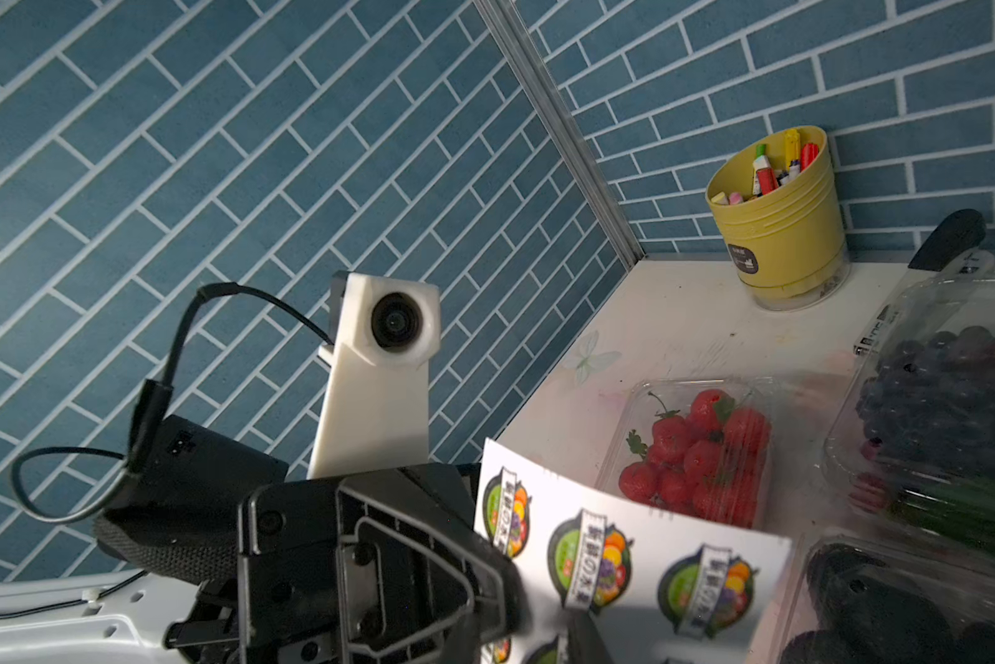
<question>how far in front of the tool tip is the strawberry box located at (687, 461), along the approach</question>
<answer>Approximately 27.6 cm.</answer>
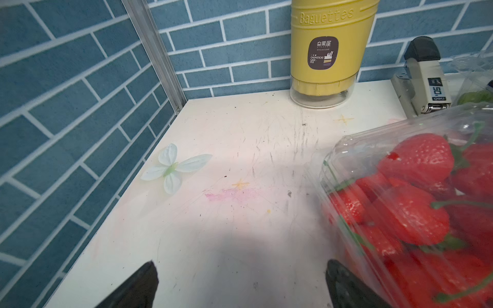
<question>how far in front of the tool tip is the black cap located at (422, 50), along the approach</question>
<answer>Approximately 23.5 cm.</answer>
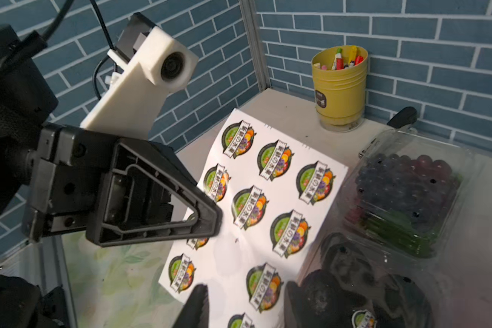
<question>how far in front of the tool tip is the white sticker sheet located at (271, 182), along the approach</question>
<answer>Approximately 7.2 cm.</answer>
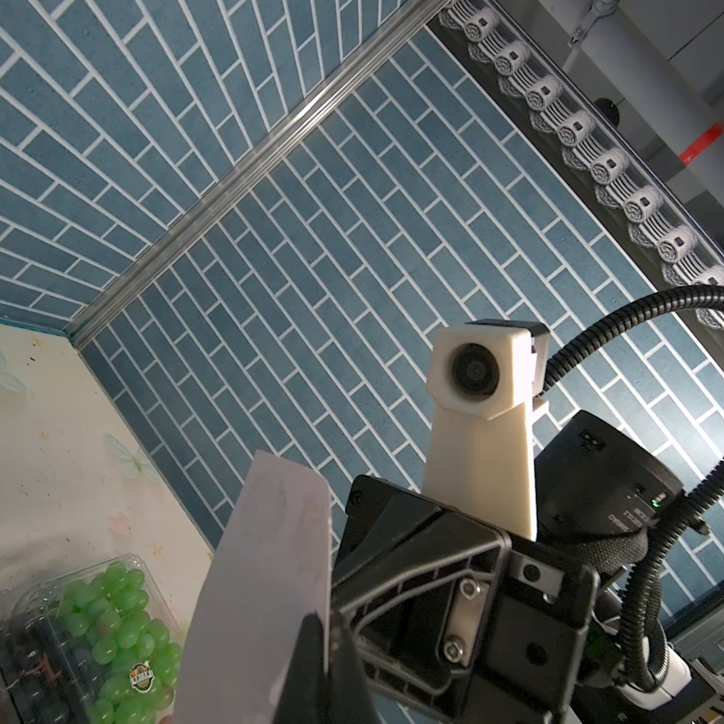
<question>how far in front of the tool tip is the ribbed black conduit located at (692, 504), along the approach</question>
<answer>Approximately 7.9 cm.</answer>
